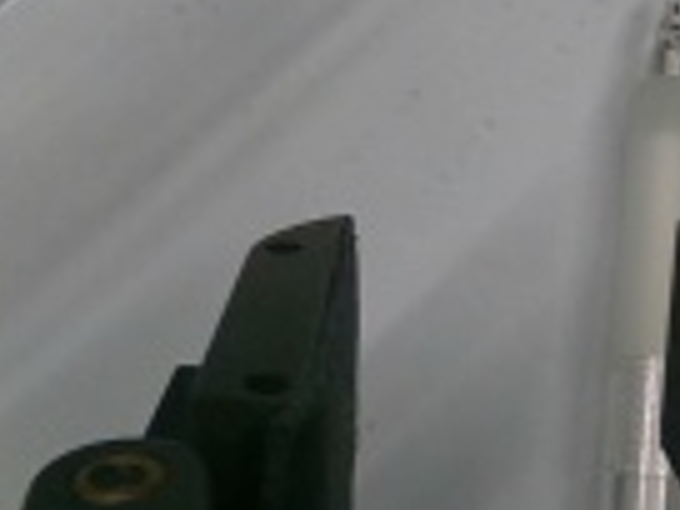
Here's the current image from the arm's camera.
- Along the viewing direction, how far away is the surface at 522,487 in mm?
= 137
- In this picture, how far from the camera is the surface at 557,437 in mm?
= 139
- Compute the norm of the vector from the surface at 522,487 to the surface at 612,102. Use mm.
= 56
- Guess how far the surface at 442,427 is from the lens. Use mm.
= 139
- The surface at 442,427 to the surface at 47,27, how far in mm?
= 77
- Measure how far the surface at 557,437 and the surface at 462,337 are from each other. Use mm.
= 18
